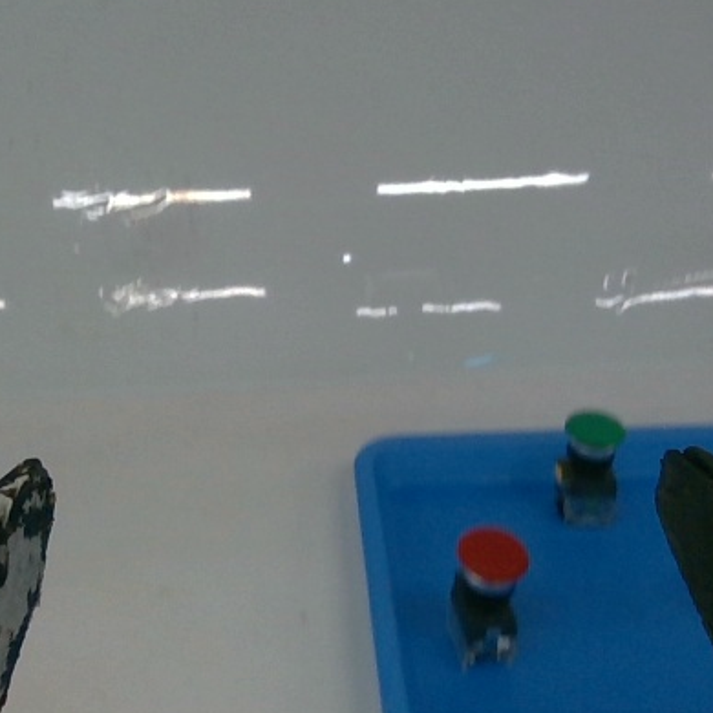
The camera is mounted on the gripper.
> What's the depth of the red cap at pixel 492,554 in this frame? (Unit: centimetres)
The depth of the red cap at pixel 492,554 is 39.2 cm.
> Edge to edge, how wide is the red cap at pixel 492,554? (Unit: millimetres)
The width of the red cap at pixel 492,554 is 36 mm.
